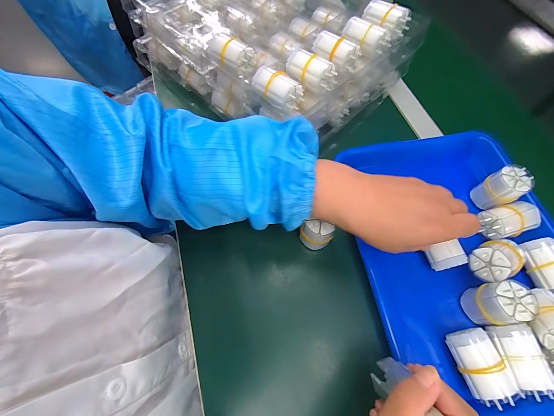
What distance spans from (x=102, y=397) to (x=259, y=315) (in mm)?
318

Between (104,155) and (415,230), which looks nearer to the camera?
(104,155)

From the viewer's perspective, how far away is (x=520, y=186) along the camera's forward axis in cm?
31.2

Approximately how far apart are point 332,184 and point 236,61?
226 mm

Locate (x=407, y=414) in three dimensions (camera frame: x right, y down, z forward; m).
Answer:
(0.088, 0.138, 0.174)

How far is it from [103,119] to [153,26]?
1.087 feet

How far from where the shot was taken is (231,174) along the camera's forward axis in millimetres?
245

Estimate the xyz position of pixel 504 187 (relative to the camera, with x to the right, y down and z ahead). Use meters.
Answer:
(0.280, -0.026, 0.318)

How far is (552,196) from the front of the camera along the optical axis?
1094mm

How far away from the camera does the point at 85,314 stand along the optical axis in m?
0.168

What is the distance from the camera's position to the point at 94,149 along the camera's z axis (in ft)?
0.667

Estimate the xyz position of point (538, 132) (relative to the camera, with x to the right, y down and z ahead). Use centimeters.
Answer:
(105.6, -30.4, 104.6)

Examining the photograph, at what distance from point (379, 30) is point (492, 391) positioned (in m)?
0.430

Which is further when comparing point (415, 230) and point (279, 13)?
point (279, 13)

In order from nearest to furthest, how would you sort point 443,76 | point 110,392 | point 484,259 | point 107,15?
1. point 110,392
2. point 484,259
3. point 107,15
4. point 443,76

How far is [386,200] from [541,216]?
249mm

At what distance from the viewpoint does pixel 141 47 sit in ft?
1.563

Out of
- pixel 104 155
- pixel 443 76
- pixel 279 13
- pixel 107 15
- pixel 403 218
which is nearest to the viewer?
pixel 104 155

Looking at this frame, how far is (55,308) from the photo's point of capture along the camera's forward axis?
0.155m

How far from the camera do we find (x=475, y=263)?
0.295 metres

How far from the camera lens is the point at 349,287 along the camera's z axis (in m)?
0.344

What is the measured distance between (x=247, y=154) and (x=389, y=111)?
352mm

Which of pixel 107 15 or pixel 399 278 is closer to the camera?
pixel 399 278
